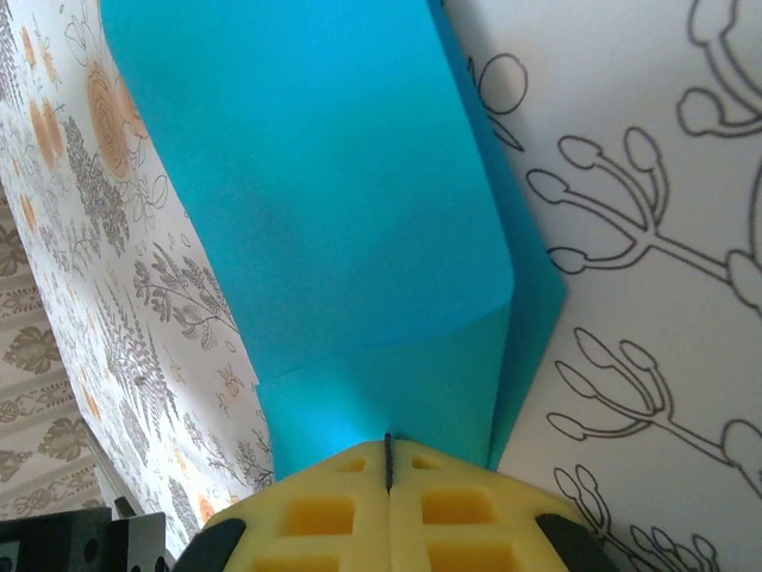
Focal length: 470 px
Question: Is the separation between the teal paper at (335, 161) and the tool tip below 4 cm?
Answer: no

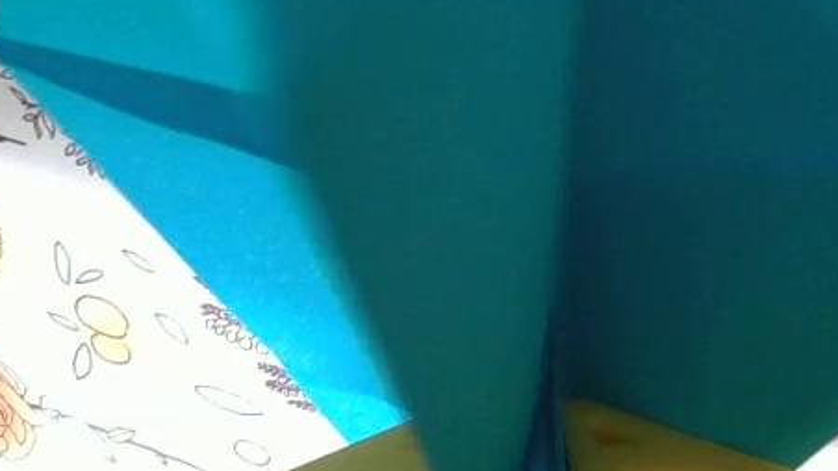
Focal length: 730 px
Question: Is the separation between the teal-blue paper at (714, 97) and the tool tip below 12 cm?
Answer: yes

